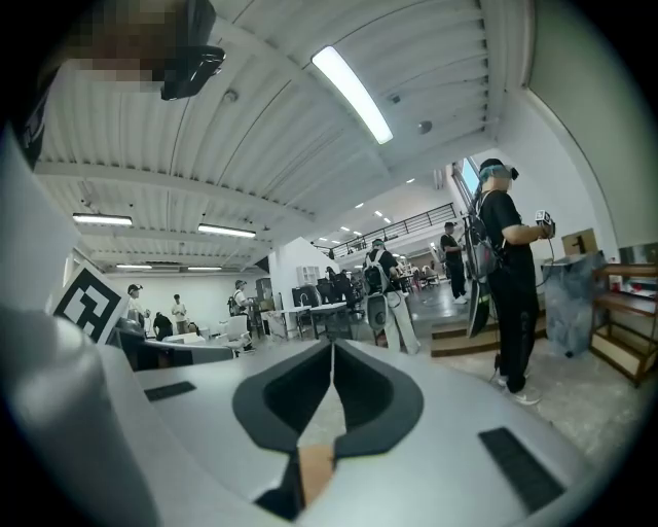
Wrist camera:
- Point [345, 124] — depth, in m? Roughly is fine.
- 1.40 m
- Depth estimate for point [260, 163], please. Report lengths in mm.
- 1753 mm
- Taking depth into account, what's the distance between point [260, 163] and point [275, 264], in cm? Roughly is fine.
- 315 cm
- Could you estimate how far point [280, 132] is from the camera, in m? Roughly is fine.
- 1.39 m
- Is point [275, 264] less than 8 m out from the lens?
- Yes
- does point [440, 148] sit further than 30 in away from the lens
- Yes
